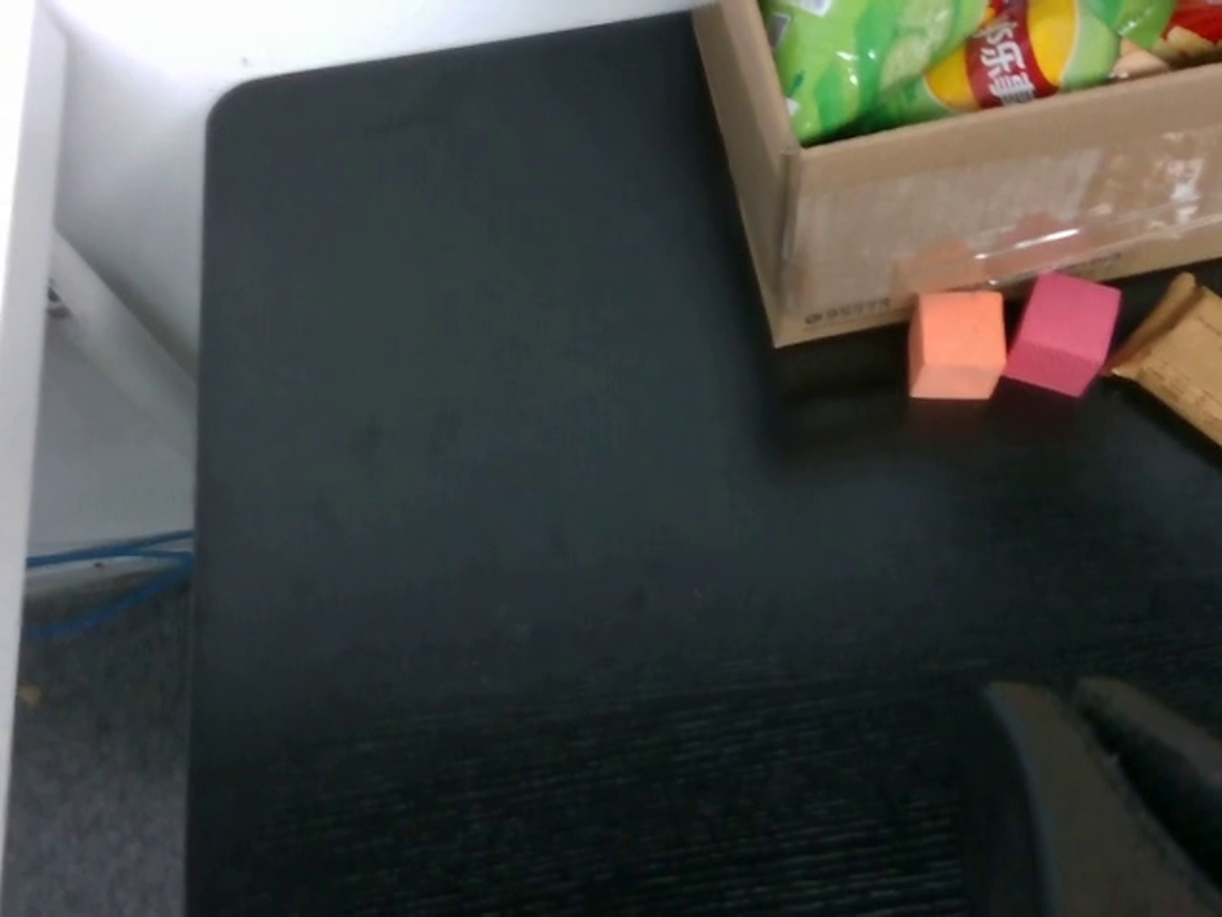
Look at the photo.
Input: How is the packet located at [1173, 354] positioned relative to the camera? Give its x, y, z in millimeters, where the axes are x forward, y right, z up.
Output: (515, 252, 53)
